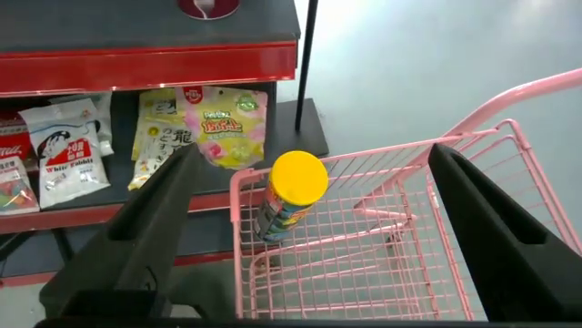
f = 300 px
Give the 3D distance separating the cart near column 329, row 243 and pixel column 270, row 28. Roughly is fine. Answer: Approximately 901 millimeters
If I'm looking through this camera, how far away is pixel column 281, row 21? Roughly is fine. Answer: Approximately 287 millimeters
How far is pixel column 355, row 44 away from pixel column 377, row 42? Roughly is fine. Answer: Approximately 130 millimeters
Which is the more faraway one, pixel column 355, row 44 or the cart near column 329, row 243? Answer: Pixel column 355, row 44
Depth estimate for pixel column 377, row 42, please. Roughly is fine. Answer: Approximately 1603 millimeters
